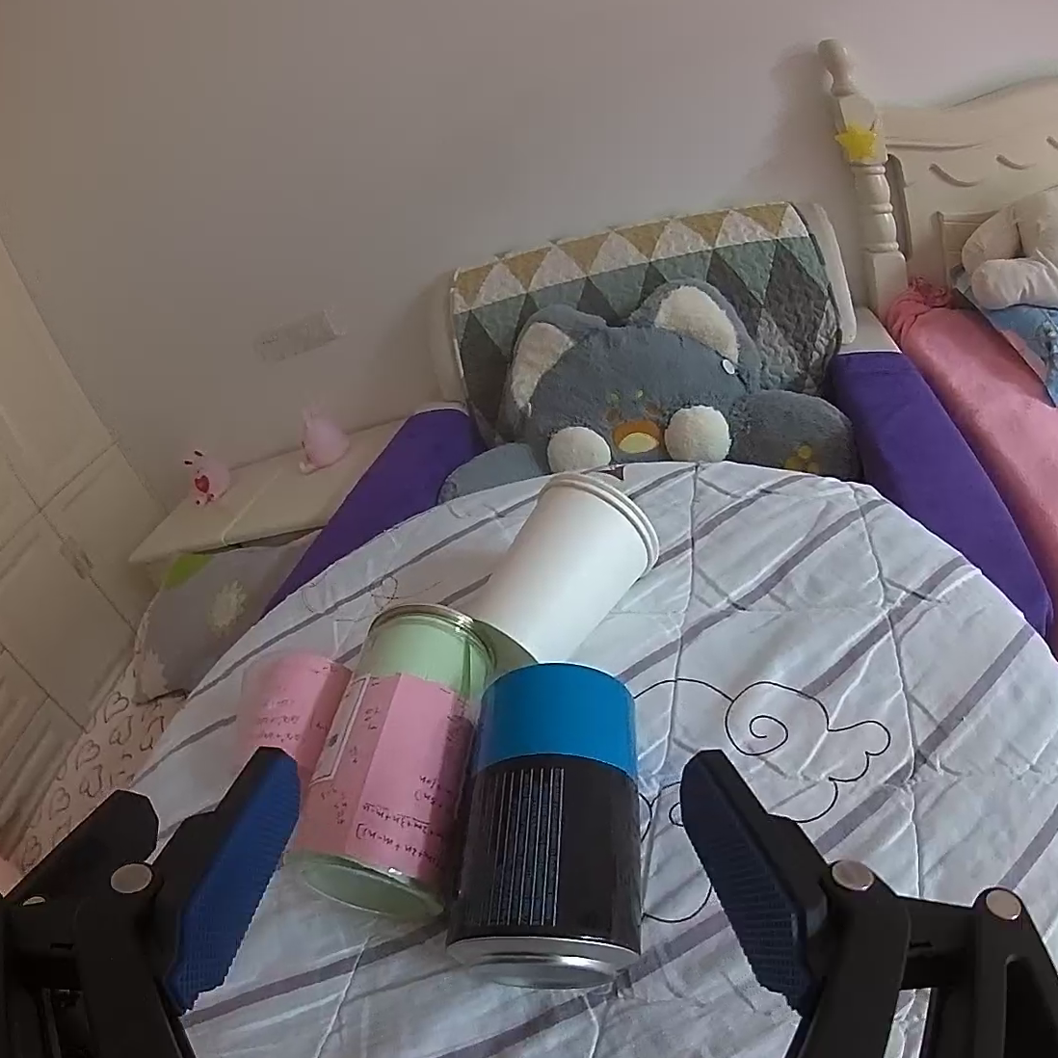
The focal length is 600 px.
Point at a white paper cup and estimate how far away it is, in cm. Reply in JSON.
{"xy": [586, 541], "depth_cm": 29.1}
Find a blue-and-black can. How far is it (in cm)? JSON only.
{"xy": [548, 885], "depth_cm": 16.5}
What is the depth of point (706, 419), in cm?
76.0
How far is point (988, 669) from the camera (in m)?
0.200
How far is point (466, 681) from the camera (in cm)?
26.7
